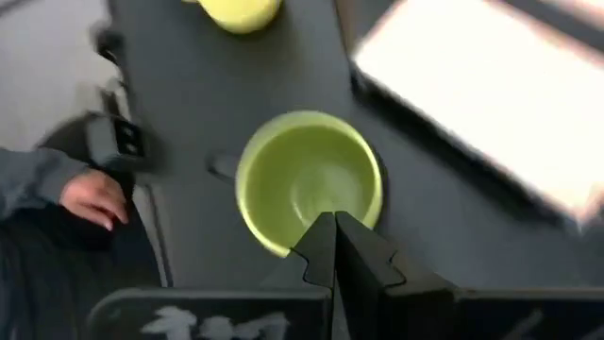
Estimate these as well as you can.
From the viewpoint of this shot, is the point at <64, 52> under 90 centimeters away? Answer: No.
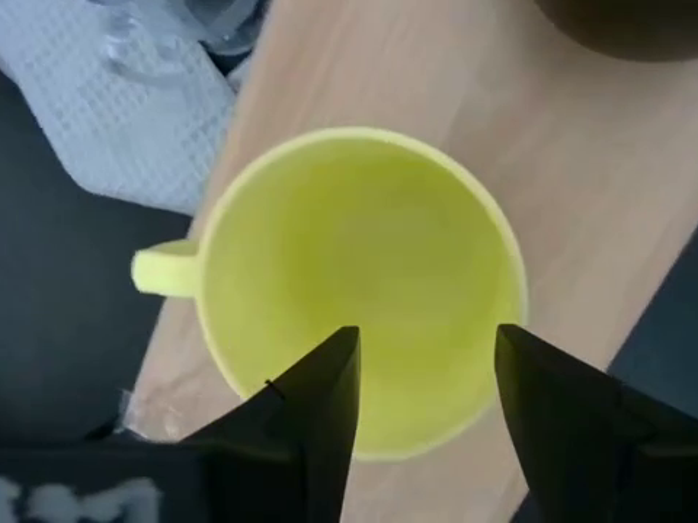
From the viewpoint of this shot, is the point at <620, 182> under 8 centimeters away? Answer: No.
